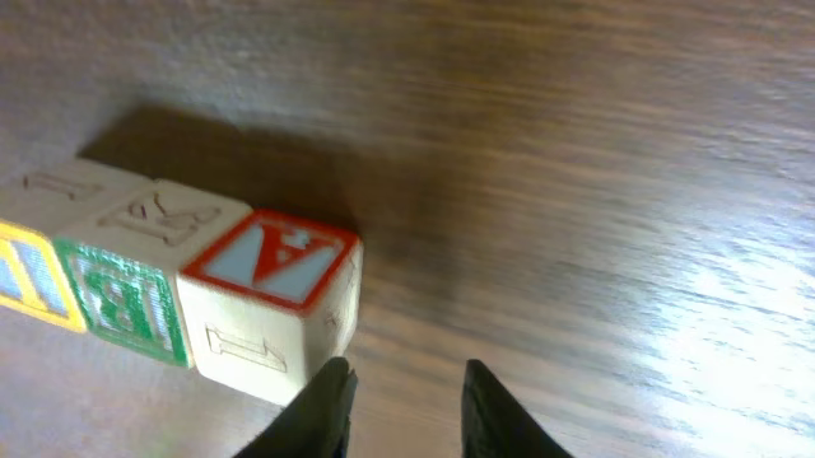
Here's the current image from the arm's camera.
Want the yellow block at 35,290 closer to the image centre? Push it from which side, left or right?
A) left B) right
A)

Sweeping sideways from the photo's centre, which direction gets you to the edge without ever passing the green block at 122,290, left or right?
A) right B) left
A)

